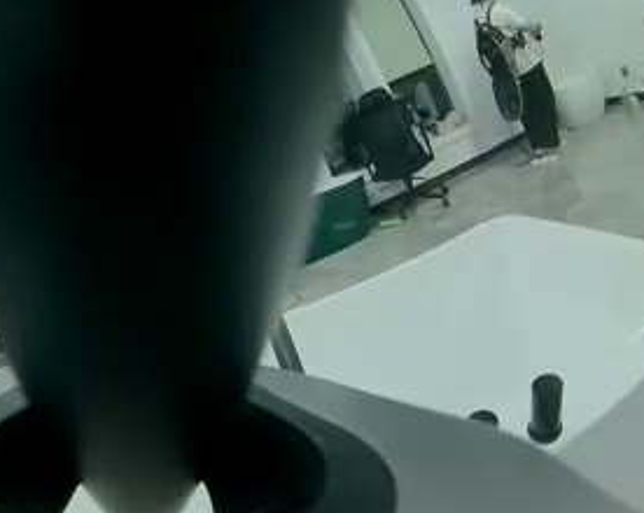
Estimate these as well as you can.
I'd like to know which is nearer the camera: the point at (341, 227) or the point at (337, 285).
The point at (337, 285), it seems.

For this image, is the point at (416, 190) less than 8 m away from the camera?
yes

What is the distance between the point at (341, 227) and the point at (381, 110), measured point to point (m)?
They're about 1.19 m apart.

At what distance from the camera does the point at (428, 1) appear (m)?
Looks like 3.28 m.

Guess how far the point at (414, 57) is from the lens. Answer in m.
Roughly 3.56 m from the viewpoint.

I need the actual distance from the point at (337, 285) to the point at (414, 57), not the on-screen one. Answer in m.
I get 2.61 m.

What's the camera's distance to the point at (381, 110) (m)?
It's 3.29 m away.

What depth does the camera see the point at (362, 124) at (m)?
3.34 m, roughly.

